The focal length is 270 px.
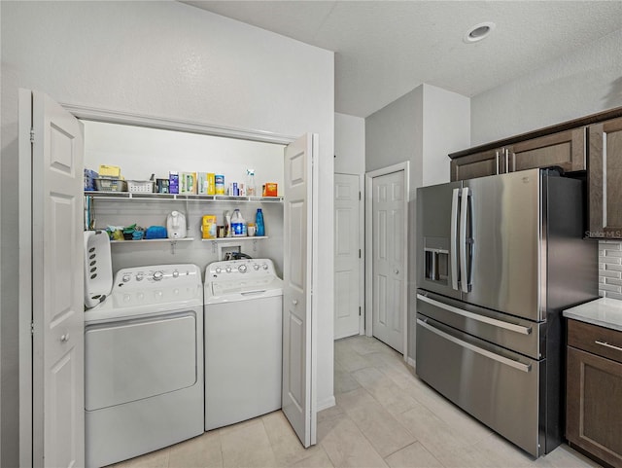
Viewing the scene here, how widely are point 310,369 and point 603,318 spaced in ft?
5.81

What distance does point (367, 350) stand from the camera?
313cm

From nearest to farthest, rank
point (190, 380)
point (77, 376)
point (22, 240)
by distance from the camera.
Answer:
point (22, 240)
point (77, 376)
point (190, 380)

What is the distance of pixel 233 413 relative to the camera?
6.40 feet

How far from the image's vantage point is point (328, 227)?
7.22ft

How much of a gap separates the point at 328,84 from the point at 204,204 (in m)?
1.56

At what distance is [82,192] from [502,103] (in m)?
3.52

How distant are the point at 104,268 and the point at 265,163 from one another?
5.58ft

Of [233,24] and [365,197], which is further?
[365,197]

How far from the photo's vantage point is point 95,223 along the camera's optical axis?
2.27 metres

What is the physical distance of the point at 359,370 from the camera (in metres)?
2.72

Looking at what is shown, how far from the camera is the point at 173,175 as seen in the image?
2.31 metres

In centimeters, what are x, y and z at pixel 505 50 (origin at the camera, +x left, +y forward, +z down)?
(-154, 212, -145)

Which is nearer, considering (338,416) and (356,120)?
(338,416)

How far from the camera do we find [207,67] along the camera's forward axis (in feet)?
5.83

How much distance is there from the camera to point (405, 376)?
2607mm

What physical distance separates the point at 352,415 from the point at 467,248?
1540 millimetres

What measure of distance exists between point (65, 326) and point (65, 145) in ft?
2.93

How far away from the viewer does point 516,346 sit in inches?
68.1

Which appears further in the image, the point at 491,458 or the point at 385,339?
the point at 385,339

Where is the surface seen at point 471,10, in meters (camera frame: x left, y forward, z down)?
(-1.03, 1.72, -1.43)

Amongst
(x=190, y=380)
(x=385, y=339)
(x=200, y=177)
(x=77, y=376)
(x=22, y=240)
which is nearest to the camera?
(x=22, y=240)

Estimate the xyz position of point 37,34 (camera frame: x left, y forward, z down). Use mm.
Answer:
(1460, 1438, -1063)
